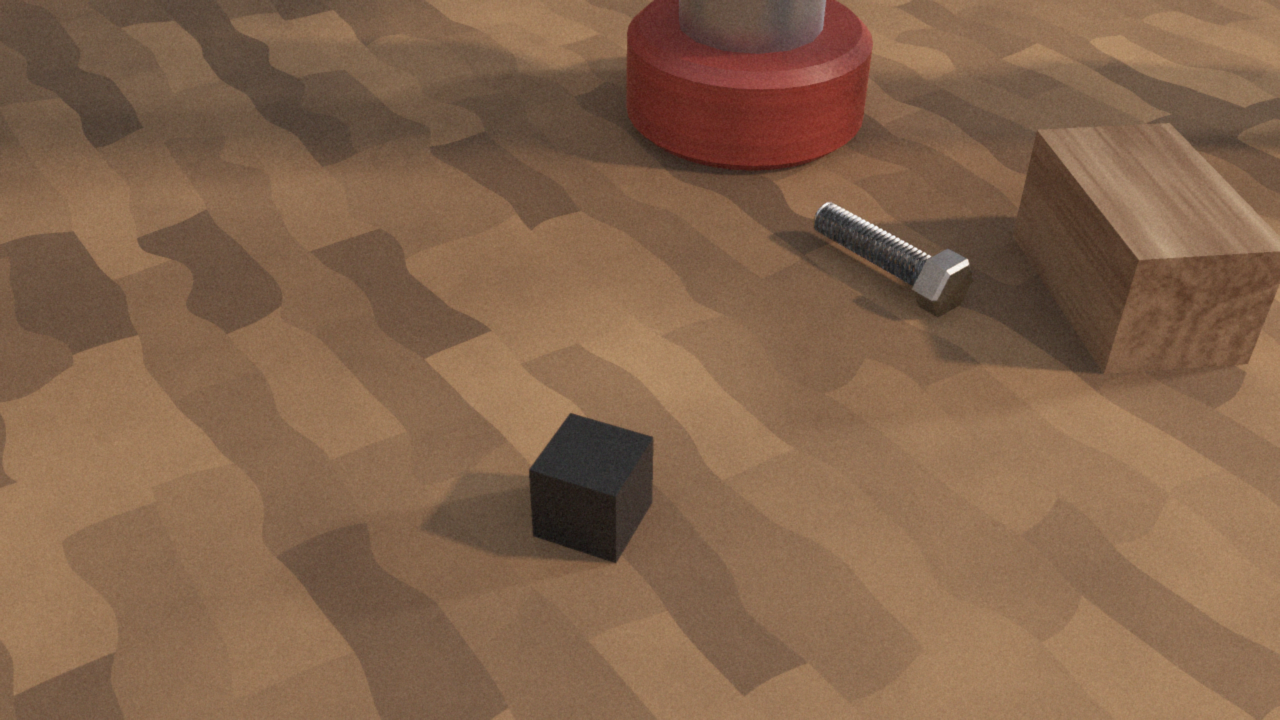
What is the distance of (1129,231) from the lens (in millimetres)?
313

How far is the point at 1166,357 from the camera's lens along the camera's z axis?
32.4cm

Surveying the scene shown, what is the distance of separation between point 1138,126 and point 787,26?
0.110 m

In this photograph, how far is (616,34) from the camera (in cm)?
49.2

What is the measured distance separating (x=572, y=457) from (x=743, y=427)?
0.056 m

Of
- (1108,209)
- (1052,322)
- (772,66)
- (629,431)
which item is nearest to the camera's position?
(629,431)

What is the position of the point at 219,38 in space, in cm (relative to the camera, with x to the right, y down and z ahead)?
(-16.5, -12.6, 48.6)

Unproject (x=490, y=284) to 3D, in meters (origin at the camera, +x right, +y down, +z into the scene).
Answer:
(-0.043, -0.022, 0.355)

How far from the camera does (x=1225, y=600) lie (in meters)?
0.265

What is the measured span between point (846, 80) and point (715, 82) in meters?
0.044

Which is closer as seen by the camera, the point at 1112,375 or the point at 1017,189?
the point at 1112,375

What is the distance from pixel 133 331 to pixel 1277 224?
1.116 ft

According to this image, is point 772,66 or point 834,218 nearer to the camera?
point 834,218

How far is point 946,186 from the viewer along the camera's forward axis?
0.401 m

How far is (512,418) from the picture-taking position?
30.9cm

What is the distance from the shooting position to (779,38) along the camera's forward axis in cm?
39.5

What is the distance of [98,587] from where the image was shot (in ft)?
0.870
